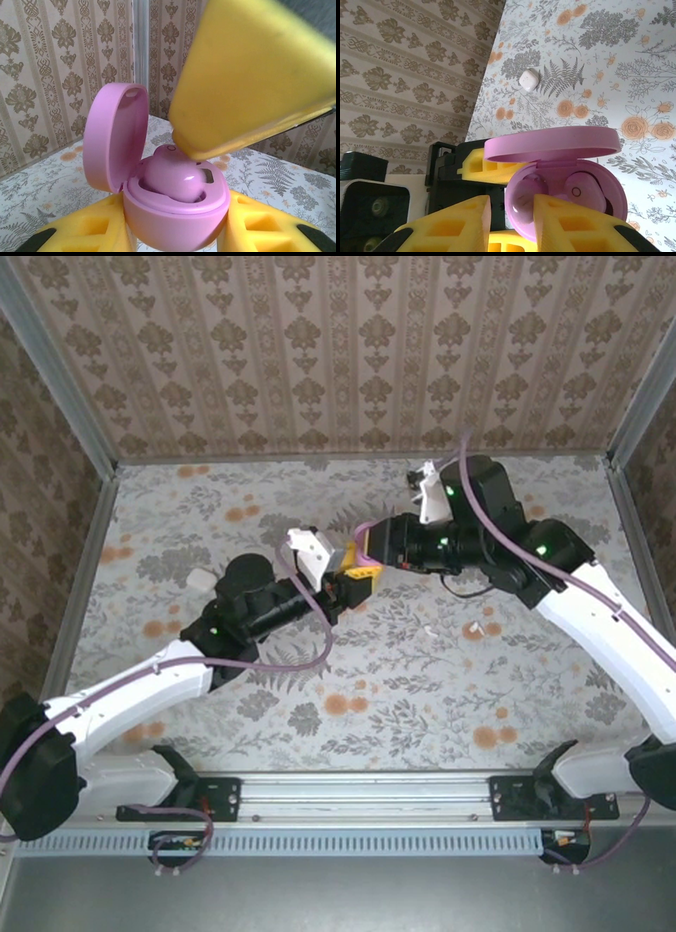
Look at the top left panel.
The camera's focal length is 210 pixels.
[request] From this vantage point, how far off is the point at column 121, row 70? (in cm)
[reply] 76.8cm
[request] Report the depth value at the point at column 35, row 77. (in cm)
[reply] 52.4cm
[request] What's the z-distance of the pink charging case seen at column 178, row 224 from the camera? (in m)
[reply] 0.060m
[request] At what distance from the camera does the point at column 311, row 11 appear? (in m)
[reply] 0.037m
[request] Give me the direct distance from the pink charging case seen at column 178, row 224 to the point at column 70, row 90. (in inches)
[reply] 25.2in
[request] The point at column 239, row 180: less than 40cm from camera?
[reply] No
